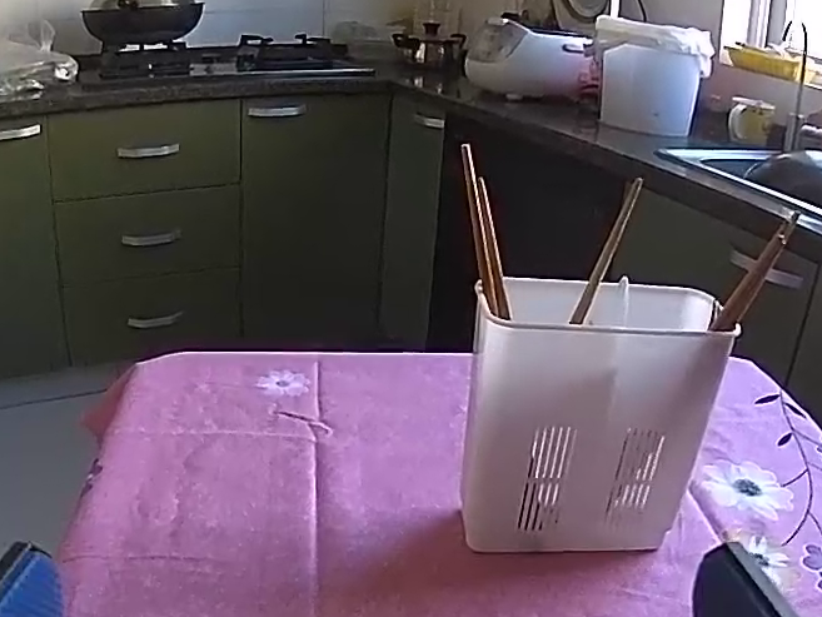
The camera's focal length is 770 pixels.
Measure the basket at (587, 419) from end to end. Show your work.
Physical size ≈ 16.0 cm
Endpoints: (587, 549), (607, 287)
Size in pixels = √((607 - 587)² + (549 - 287)²) = 263 px
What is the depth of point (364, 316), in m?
2.198
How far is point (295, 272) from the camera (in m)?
2.045
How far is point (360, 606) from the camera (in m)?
0.412
